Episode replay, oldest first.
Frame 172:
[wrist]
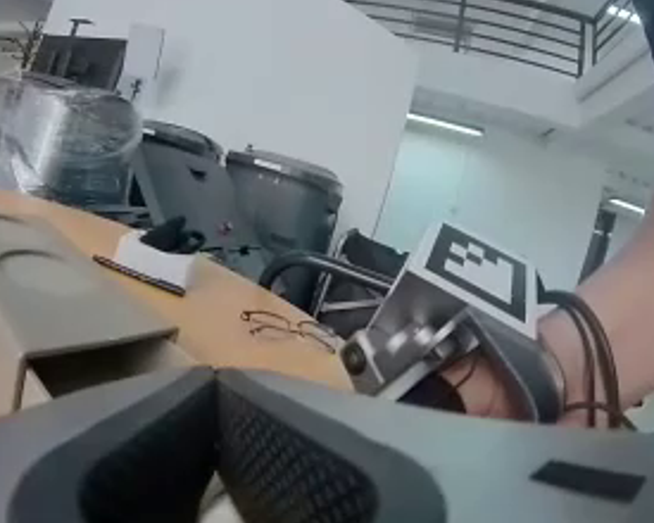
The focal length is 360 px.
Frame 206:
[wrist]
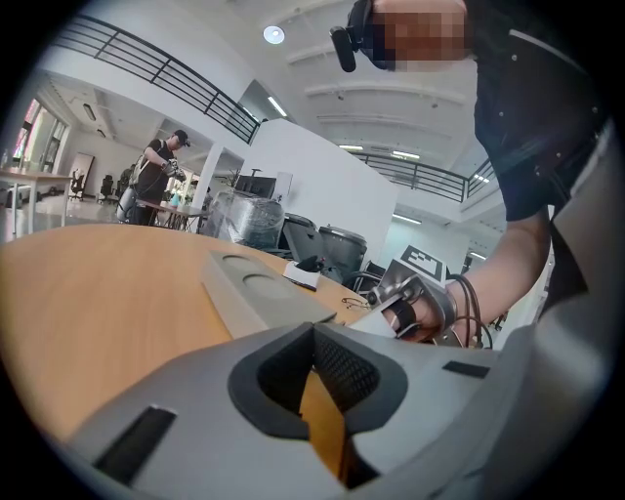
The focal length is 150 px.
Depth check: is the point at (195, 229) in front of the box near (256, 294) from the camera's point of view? No.
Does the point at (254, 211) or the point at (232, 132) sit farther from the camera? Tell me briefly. It's the point at (232, 132).
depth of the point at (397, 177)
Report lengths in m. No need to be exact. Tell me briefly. That's 4.2 metres.
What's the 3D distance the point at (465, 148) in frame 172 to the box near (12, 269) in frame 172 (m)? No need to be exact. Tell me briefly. roughly 6.3 metres
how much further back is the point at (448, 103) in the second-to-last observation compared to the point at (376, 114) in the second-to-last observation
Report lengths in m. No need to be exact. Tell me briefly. Roughly 2.1 metres.
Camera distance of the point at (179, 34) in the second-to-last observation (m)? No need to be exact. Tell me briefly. Approximately 2.9 metres.
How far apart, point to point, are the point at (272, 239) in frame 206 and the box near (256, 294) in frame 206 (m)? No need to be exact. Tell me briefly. The distance is about 1.5 metres.
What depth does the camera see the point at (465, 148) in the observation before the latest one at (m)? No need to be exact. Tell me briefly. Approximately 5.7 metres.
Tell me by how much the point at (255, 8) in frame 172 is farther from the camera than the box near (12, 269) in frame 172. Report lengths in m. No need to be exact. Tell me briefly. That's about 2.5 metres.
